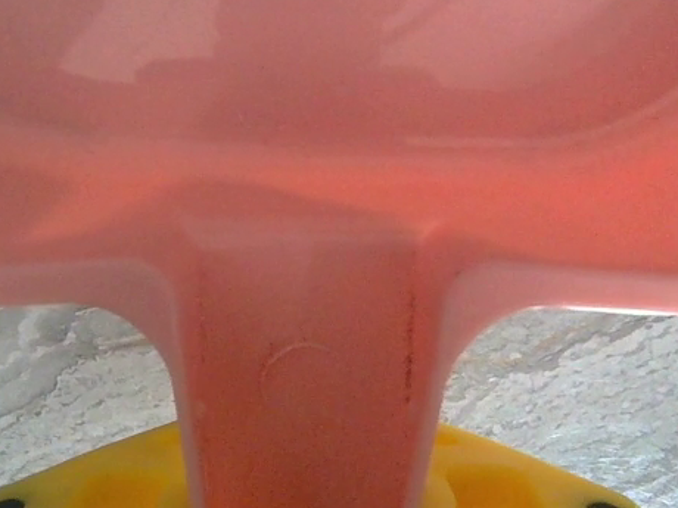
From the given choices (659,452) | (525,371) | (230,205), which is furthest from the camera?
(659,452)

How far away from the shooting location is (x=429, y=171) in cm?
7.2

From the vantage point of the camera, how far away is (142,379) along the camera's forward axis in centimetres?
12.1

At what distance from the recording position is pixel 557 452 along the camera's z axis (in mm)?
151

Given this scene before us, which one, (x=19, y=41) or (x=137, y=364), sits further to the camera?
(x=137, y=364)

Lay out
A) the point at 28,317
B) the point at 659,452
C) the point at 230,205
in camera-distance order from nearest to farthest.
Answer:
1. the point at 230,205
2. the point at 28,317
3. the point at 659,452

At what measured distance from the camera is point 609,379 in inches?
5.39

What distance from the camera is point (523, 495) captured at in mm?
74

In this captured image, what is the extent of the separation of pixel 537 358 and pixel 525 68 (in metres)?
0.07

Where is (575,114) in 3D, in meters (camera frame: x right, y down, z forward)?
(0.032, -0.019, 0.079)

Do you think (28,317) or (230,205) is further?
(28,317)

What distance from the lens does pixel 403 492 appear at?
2.52 inches

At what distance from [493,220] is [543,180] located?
0.01 m

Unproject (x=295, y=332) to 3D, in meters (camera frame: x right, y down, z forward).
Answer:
(-0.004, 0.008, 0.058)

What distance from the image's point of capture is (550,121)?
79mm

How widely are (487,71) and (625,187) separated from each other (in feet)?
0.08

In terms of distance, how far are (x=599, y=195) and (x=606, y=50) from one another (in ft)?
0.07

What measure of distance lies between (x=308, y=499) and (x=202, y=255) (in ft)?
0.10

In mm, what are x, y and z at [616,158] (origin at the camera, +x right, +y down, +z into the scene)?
(35, -12, 75)

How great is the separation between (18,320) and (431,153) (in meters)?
0.09

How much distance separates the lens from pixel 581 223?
0.220 ft

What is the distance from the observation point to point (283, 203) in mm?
62

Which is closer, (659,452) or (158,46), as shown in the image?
(158,46)
